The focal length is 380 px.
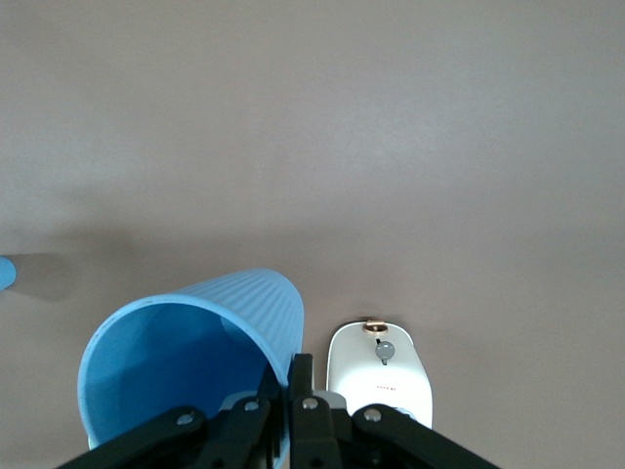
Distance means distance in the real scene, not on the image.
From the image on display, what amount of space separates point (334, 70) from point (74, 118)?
419 millimetres

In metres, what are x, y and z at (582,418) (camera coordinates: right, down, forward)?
(0.456, 0.312, 0.639)

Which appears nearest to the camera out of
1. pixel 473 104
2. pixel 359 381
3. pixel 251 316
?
pixel 251 316

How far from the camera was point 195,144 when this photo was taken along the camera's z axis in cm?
59.6

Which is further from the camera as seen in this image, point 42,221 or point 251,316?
point 42,221

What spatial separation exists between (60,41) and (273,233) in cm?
44.3

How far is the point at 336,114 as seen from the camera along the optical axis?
0.58 meters

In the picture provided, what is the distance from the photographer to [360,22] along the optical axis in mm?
554

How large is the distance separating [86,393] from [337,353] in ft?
1.49

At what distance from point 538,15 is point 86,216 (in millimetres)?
764

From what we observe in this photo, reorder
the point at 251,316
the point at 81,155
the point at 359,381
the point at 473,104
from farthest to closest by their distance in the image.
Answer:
the point at 81,155 → the point at 473,104 → the point at 359,381 → the point at 251,316

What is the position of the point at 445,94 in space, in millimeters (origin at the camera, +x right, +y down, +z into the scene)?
(197, -213, 565)

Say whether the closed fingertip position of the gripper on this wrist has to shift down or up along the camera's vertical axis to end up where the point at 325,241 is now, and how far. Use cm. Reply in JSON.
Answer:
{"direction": "up", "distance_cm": 5.0}

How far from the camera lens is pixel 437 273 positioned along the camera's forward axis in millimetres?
610

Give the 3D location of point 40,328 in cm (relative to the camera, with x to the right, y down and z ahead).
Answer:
(-48.7, 16.5, 66.4)

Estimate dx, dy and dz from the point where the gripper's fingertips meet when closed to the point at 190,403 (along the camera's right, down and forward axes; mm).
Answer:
(-52, 25, 27)

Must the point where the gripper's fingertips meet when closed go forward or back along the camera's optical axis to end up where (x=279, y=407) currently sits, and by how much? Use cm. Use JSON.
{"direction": "back", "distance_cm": 3.3}

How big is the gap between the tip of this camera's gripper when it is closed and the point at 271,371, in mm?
23

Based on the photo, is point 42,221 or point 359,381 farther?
point 42,221

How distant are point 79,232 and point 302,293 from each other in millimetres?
388

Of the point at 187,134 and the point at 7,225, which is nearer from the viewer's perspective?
the point at 187,134

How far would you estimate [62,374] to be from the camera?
26.69 inches

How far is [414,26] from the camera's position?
1.809ft

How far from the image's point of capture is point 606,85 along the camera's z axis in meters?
0.55

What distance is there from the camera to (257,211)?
61.0cm

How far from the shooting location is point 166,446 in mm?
100

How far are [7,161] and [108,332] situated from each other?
0.65 meters
